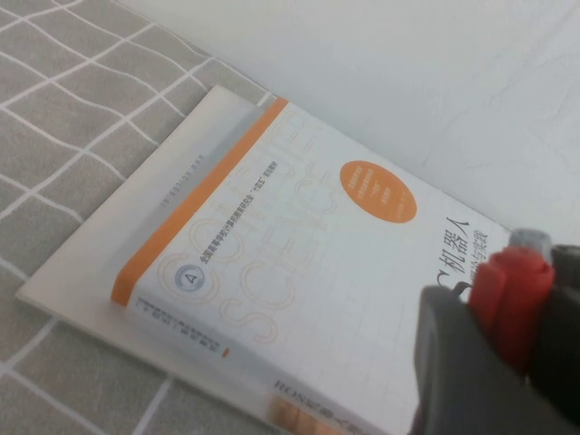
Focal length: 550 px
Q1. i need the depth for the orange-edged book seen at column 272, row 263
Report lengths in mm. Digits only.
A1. 247

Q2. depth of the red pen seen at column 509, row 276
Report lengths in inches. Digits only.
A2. 4.1

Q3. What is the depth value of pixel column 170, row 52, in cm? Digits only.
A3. 39.0

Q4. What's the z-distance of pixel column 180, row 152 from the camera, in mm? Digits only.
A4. 305

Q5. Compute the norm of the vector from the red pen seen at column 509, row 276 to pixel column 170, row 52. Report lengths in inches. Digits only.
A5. 13.3

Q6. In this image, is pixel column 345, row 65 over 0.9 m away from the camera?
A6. No.

